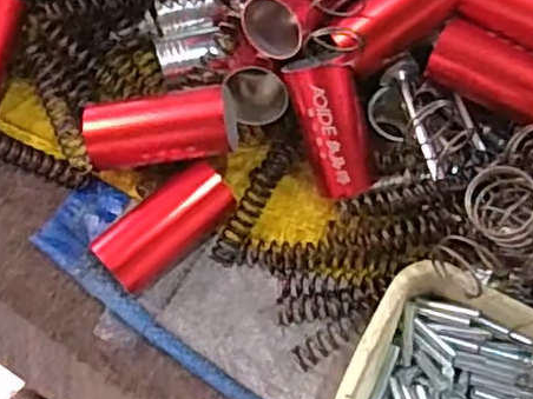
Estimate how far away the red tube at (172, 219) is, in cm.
31.3
